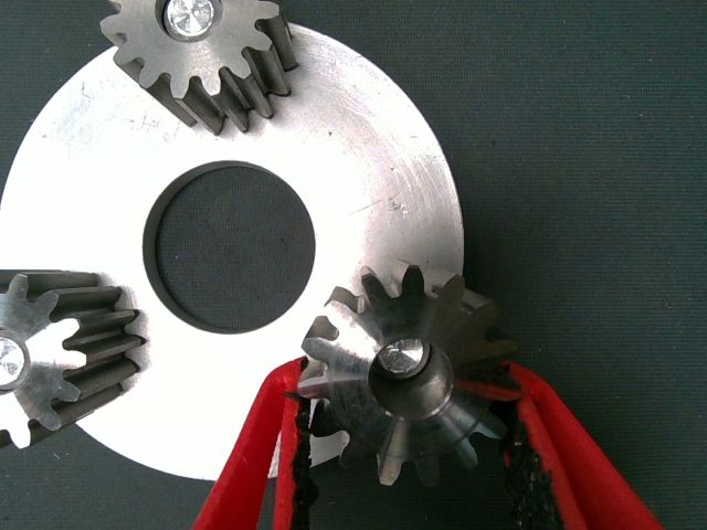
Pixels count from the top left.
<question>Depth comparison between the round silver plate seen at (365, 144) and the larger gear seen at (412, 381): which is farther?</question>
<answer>The round silver plate.</answer>
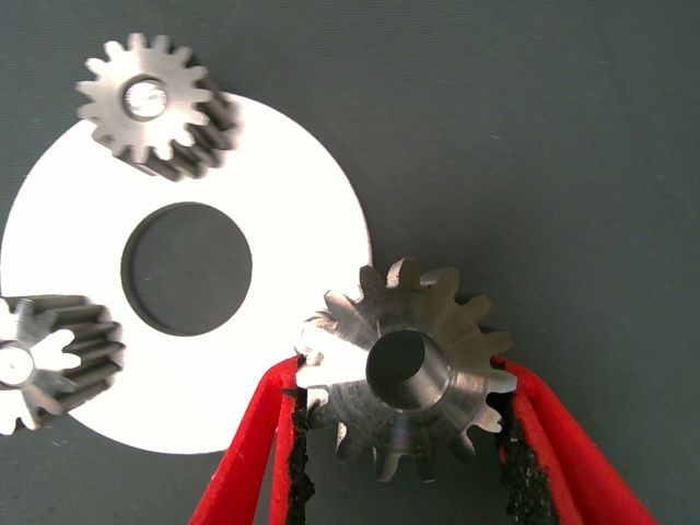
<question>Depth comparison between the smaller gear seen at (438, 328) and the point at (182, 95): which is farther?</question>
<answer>The point at (182, 95).</answer>
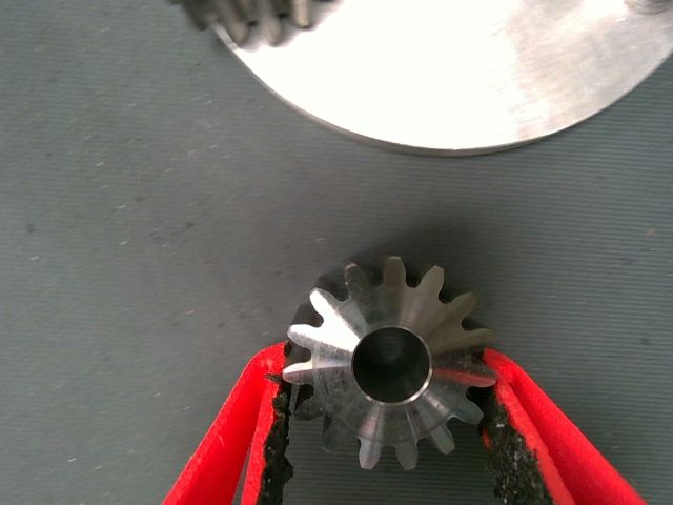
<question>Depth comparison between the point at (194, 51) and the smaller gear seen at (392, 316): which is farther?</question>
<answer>The point at (194, 51).</answer>
